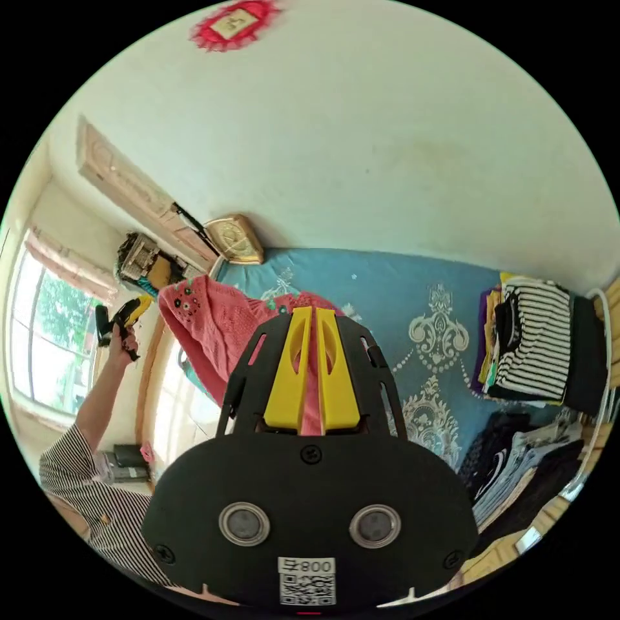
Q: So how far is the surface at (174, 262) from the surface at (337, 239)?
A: 240.7 cm.
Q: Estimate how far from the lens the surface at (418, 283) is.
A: 63.3 cm.
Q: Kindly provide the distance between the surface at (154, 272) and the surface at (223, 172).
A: 203.7 cm.
